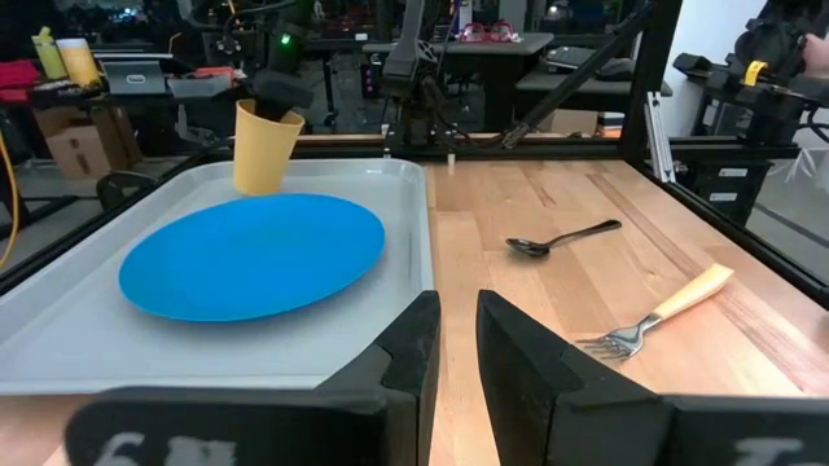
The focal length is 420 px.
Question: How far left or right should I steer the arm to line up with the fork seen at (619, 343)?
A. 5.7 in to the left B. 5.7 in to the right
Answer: B

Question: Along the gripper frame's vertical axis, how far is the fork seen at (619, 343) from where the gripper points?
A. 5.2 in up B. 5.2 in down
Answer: B

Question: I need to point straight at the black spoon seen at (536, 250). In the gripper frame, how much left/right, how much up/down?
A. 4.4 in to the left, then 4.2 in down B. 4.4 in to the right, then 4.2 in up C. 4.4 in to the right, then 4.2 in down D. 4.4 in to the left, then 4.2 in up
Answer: C

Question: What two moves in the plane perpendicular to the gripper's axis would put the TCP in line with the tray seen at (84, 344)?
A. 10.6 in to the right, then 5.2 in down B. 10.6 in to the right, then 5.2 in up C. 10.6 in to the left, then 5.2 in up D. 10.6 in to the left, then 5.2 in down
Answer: D

